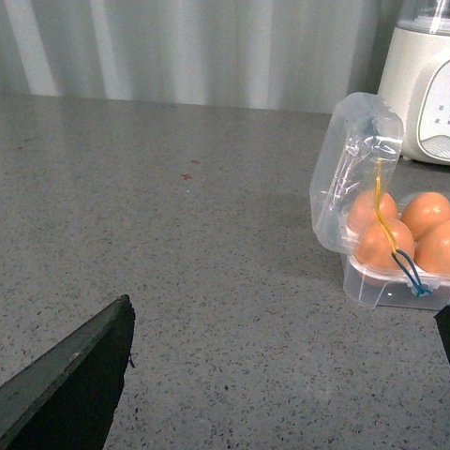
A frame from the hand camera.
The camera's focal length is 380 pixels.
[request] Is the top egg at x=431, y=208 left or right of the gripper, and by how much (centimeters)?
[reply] 13.2 centimeters to the right
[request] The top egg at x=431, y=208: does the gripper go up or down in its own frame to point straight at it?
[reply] down
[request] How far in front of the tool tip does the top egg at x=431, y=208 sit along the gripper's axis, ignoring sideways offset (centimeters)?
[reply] about 18.4 centimeters
